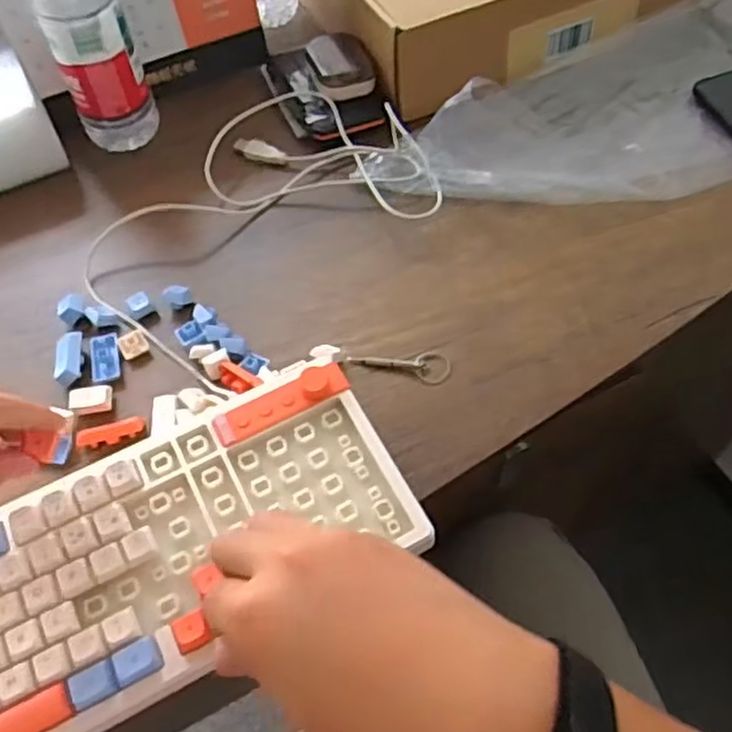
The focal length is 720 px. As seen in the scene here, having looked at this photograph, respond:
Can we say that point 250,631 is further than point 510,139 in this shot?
No

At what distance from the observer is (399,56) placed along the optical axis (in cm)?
59.6

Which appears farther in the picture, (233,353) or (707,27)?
(707,27)

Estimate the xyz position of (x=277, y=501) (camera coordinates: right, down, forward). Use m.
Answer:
(-0.052, 0.081, 0.428)

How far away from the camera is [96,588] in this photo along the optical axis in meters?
0.40

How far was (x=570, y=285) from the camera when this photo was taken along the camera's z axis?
0.53 metres

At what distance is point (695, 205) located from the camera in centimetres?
57.0

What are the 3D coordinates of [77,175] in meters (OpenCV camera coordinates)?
(-0.256, -0.169, 0.639)

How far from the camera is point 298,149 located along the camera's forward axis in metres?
0.64

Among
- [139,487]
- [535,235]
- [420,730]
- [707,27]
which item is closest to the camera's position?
[420,730]

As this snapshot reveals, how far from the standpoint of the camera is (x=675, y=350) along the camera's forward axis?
3.968ft

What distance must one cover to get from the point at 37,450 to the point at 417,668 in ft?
0.80

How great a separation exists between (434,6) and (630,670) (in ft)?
1.86

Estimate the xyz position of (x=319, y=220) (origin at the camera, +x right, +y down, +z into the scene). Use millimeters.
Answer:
(-38, -120, 595)

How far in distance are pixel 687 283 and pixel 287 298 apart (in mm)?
295

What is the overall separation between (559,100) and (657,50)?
0.11 metres

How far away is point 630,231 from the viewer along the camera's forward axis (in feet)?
1.85

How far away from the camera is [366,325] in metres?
0.52

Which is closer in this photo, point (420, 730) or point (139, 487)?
point (420, 730)

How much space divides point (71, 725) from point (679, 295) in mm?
468

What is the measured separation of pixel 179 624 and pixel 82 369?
0.20 meters

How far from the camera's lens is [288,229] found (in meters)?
0.59

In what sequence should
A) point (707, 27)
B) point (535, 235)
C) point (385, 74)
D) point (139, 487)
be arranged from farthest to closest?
point (707, 27), point (385, 74), point (535, 235), point (139, 487)
